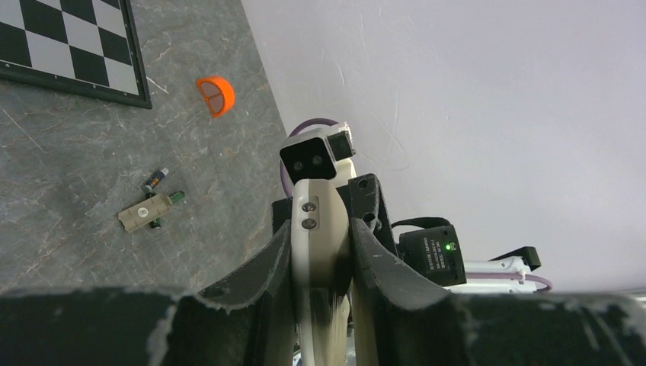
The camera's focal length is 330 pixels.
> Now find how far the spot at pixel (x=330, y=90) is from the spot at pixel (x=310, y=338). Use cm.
Approx. 72.2 cm
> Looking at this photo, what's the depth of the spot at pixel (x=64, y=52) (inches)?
Approx. 12.5 in
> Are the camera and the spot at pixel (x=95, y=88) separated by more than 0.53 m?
No
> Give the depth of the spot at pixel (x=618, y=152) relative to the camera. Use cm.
Approx. 65.8 cm
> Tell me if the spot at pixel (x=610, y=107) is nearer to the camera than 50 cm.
No
